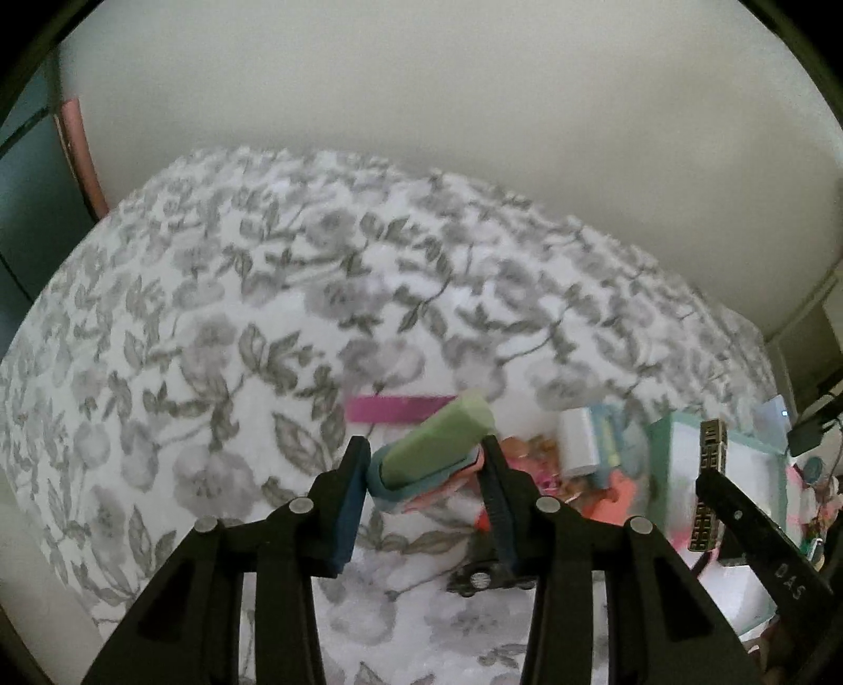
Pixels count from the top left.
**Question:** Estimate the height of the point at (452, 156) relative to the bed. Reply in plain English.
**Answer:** The point at (452, 156) is 0.017 meters above the bed.

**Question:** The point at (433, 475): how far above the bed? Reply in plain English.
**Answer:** Relative to the bed, the height of the point at (433, 475) is 0.125 meters.

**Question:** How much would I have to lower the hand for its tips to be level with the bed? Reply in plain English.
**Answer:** The tool tip's height over the bed is 0.091 meters.

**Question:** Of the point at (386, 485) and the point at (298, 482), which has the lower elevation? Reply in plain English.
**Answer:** The one that's lower is the point at (298, 482).

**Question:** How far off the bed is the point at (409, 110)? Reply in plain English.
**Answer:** The point at (409, 110) is 0.080 meters above the bed.

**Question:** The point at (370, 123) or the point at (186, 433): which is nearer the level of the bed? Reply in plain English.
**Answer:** Of the point at (370, 123) and the point at (186, 433), the point at (186, 433) is lower.

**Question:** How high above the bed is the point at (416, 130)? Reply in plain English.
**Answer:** The point at (416, 130) is 0.048 meters above the bed.

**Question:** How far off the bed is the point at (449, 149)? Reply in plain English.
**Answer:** Measured up from the bed, the point at (449, 149) is at 0.027 meters.

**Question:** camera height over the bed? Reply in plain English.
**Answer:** The camera is 0.221 meters above the bed.

